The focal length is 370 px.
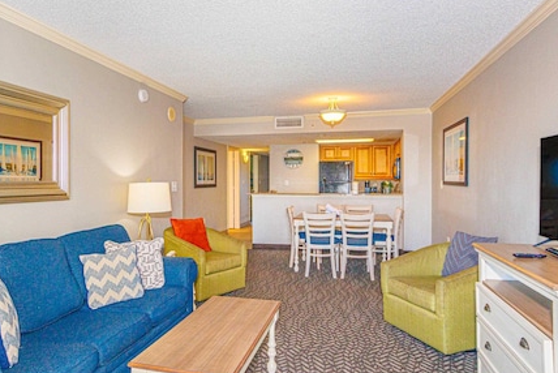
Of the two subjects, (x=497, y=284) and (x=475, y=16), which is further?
(x=475, y=16)

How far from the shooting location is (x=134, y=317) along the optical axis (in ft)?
7.43

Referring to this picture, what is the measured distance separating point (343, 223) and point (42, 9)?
12.6 ft

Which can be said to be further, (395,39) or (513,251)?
(395,39)

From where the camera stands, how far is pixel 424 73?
3.99 meters

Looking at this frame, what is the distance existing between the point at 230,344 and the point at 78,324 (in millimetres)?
961

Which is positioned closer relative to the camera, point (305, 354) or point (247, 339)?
point (247, 339)

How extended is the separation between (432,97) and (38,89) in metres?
4.56

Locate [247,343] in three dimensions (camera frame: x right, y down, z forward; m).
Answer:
(-0.17, 0.81, 1.92)

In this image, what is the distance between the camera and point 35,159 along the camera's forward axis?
8.43 feet

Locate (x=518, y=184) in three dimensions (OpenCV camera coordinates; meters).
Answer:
(1.76, -0.02, 2.88)

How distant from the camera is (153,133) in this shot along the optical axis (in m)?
4.16

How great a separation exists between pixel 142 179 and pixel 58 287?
1.88 metres

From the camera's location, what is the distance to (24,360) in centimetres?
165

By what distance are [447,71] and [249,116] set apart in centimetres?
337

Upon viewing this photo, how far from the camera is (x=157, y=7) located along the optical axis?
234cm

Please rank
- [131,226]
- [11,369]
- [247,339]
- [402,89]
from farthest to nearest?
[402,89] > [131,226] > [247,339] > [11,369]

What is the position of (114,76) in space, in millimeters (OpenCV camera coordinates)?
(-1590, -1058, 3465)

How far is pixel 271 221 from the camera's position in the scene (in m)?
6.72

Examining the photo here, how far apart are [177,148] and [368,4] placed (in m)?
3.11

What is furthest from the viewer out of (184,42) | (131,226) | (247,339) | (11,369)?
(131,226)

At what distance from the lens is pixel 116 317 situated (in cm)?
224

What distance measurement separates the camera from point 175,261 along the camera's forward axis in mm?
3034
